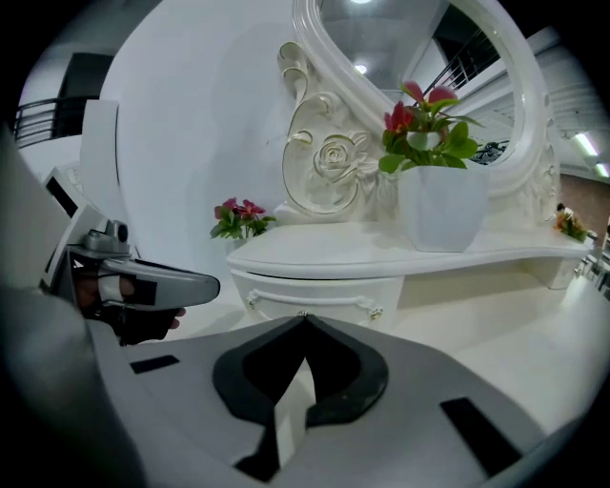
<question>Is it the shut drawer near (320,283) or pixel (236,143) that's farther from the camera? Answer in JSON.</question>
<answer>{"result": "pixel (236,143)"}</answer>
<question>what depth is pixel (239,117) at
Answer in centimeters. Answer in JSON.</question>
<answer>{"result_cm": 22.2}</answer>
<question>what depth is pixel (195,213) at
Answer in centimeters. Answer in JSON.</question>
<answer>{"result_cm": 32.3}</answer>
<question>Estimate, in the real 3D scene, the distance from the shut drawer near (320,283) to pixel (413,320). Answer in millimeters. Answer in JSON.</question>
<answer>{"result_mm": 132}</answer>
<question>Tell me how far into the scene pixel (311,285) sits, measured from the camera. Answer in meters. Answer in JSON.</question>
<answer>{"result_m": 0.108}</answer>
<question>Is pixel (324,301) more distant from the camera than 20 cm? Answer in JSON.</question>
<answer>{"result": false}</answer>
